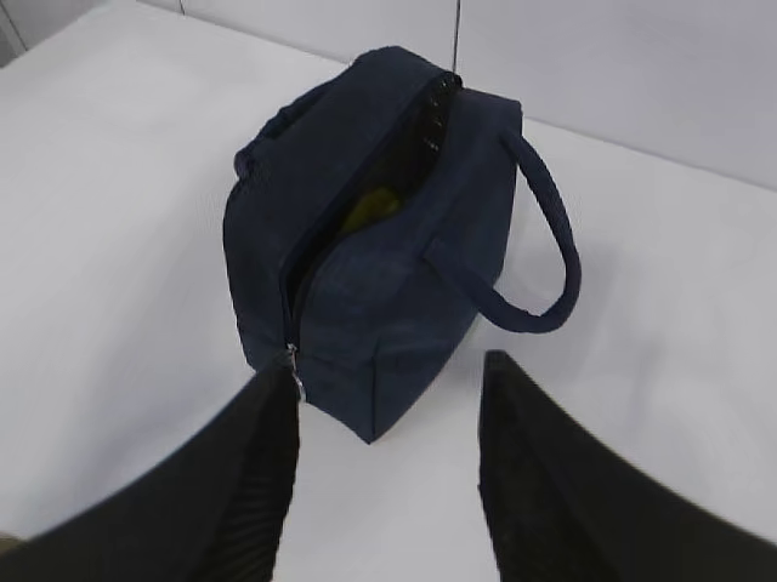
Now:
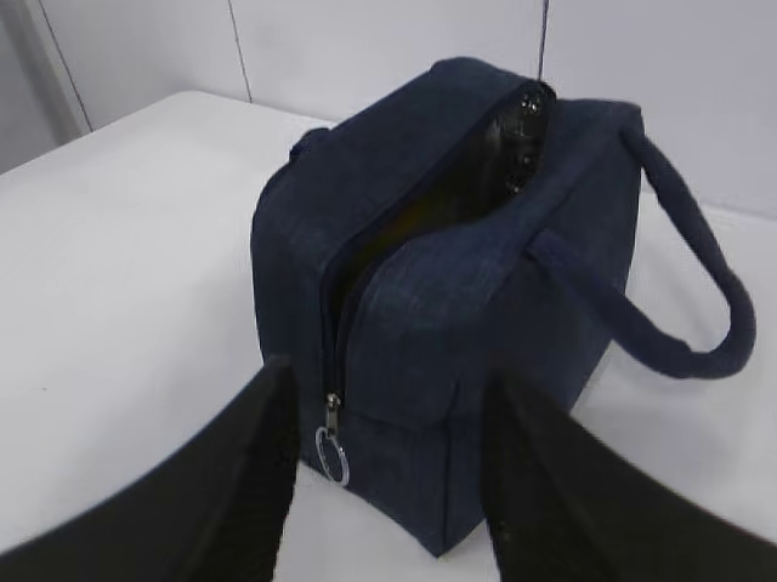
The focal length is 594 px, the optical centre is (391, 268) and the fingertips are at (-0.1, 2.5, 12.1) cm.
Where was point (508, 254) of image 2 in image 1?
[409, 258]
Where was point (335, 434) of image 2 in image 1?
[294, 370]
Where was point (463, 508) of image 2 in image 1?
[386, 413]
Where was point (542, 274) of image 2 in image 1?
[432, 271]
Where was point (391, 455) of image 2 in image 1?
[336, 382]
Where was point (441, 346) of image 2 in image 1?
[365, 319]
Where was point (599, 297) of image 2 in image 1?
[471, 288]
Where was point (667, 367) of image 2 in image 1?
[513, 327]
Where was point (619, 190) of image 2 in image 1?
[497, 185]
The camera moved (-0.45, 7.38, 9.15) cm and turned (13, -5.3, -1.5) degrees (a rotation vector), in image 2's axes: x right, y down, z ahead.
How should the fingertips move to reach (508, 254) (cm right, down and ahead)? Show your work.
In image 1: (409, 258)
Lens distortion: small
Without the rotation = (409, 258) rotated by (-13, 5.3, 1.5) degrees = (464, 396)
Shift in y = 396 - 254 = 142 px
Pixels from centre = 396 - 268 = 128 px
Depth = (focal length · move down - pixels from centre · move ahead) / shift = (594 · 7.38 - 128 · 9.15) / 142 = (4383.72 - 1171.2) / 142 = 3212.52 / 142 = 22.6 cm
Right of the camera = (x - centre x) · depth / focal length = (508 - 391) · 22.6 / 594 = 4.5 cm
Down from the camera = (y - centre y) · depth / focal length = (254 - 268) · 22.6 / 594 = -0.5 cm
Offset = (right, down, depth) - fingertips = (4.5, -0.5, 22.6) - (-0.1, 2.5, 12.1) = (4.6, -3.0, 10.5) cm
Would closing now pinch that exact spot? no
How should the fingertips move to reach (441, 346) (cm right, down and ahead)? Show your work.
In image 1: (365, 319)
Lens distortion: small
Without the rotation = (365, 319) rotated by (-13, 5.3, 1.5) degrees = (417, 460)
Shift in y = 460 - 346 = 114 px
Pixels from centre = 460 - 268 = 192 px
Depth = (focal length · move down - pixels from centre · move ahead) / shift = (594 · 7.38 - 192 · 9.15) / 114 = (4383.72 - 1756.8) / 114 = 2626.92 / 114 = 23.0 cm
Right of the camera = (x - centre x) · depth / focal length = (441 - 391) · 23.0 / 594 = 1.9 cm
Down from the camera = (y - centre y) · depth / focal length = (346 - 268) · 23.0 / 594 = 3.0 cm
Offset = (right, down, depth) - fingertips = (1.9, 3.0, 23.0) - (-0.1, 2.5, 12.1) = (2.0, 0.5, 10.9) cm
Would closing now pinch that exact spot? no
